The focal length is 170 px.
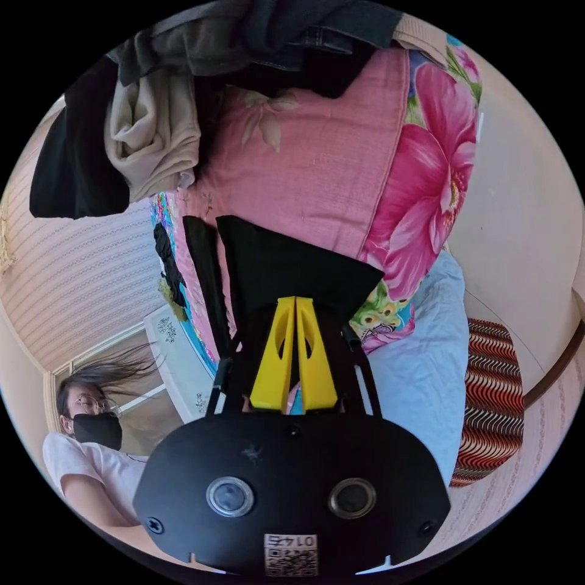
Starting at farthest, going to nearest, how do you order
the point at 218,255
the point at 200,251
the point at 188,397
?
1. the point at 188,397
2. the point at 200,251
3. the point at 218,255

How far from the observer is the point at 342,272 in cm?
19.7

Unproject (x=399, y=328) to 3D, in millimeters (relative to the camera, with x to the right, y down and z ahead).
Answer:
(168, 45, 241)

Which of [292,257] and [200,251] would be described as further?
[200,251]

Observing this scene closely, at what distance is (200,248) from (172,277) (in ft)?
2.98

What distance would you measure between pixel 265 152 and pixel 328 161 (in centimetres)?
9.3

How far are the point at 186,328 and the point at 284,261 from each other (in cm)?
205.3

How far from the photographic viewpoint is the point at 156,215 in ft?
3.37

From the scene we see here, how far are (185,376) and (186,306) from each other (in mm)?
879

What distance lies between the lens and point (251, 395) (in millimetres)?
61

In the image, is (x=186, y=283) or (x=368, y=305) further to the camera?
(x=186, y=283)

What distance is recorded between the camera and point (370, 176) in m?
0.13

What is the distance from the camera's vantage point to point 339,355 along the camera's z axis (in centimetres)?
7.8

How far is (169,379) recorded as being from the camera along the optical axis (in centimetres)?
147.0

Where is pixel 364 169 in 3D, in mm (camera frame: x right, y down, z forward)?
(66, -124, 127)

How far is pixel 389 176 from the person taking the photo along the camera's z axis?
0.12 meters

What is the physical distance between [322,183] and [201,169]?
321 mm

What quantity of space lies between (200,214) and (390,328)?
1.662ft

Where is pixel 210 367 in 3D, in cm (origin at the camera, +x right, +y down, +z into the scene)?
(-85.1, 68.0, 156.2)

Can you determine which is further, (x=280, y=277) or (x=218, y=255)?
(x=218, y=255)

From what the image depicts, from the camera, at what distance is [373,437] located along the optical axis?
1.61 inches

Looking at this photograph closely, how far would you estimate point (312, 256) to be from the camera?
0.20 meters

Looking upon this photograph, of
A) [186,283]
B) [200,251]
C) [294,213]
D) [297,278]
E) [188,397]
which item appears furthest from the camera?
[188,397]
